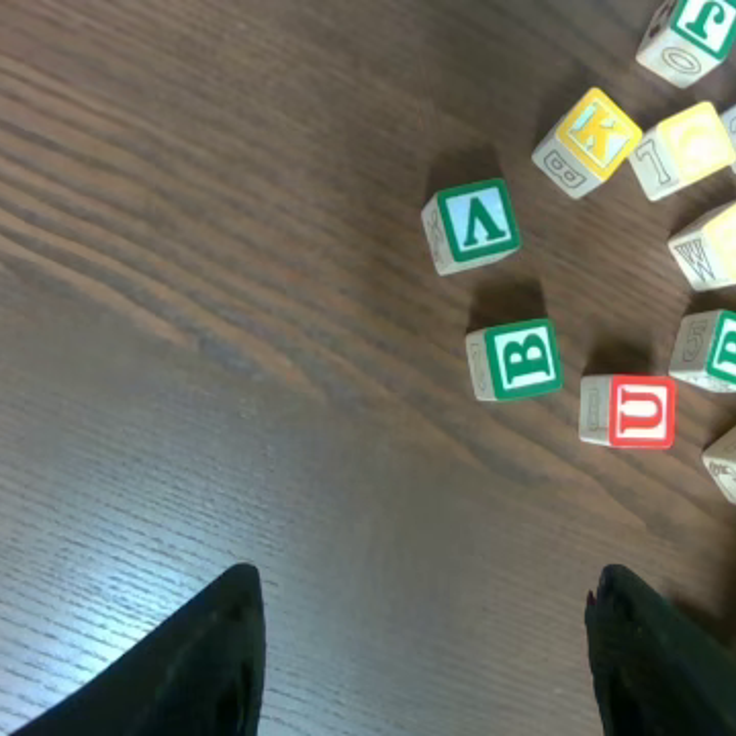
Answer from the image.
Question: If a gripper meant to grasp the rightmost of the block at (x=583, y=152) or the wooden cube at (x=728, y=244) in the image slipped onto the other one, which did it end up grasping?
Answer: the block

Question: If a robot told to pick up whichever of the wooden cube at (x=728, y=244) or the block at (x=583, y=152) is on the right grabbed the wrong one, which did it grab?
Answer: the block

